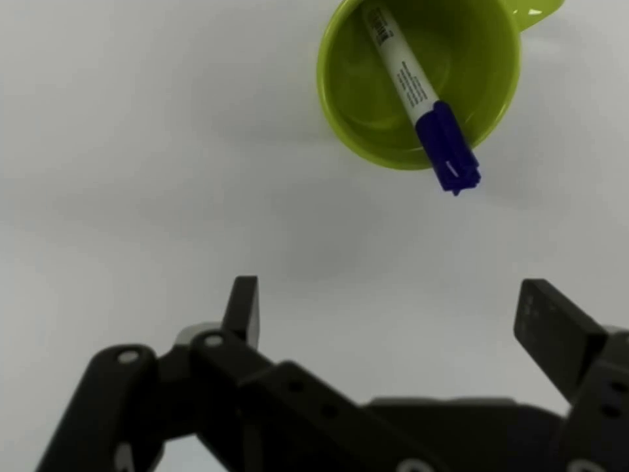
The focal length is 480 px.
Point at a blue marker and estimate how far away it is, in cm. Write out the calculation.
Pixel: (447, 149)
Edges: (402, 102), (432, 87)
Size in the image = sqrt((432 - 402)**2 + (102 - 87)**2) = 34 px
True size ~ 1.5 cm
Depth = focal length * true size / size in the image = 480 * 1.5 / 34 = 21.2 cm
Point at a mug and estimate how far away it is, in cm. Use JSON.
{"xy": [462, 31], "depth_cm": 25.1}
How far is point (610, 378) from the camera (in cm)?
9.4
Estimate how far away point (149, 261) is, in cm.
34.2
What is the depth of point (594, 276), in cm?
33.8
